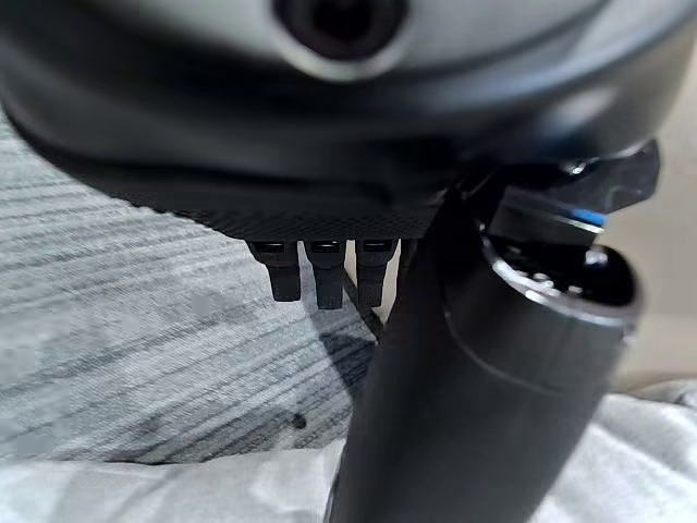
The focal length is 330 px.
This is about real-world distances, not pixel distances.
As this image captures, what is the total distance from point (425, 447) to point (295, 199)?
0.192 feet

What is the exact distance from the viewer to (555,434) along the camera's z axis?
0.210 ft

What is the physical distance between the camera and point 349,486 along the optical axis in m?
0.091

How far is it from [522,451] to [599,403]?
1.8 centimetres

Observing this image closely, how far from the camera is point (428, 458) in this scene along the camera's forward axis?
7.1 cm

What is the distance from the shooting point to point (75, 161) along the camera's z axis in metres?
0.059

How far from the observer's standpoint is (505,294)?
5.6cm

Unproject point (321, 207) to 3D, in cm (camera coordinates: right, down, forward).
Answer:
(-0.9, -1.5, 7.3)

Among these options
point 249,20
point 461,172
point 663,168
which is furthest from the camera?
point 663,168

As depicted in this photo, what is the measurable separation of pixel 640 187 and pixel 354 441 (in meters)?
0.087

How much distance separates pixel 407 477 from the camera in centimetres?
7.5

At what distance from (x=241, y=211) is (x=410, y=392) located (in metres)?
0.054

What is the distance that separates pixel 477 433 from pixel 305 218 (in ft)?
0.197

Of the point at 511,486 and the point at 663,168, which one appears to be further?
the point at 663,168

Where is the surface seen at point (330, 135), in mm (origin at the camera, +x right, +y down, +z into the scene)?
(-5, -21, 51)

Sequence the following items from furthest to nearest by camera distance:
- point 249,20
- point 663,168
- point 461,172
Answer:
point 663,168 > point 461,172 > point 249,20

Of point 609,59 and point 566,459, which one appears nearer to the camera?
point 609,59

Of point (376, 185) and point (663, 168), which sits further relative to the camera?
point (663, 168)

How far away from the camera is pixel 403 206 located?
0.247 feet

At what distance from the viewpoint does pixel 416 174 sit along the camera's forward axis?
2.39 inches

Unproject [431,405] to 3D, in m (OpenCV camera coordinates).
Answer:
(0.014, 0.027, 0.067)

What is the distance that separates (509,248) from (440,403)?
0.034 m

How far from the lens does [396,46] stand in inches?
1.78
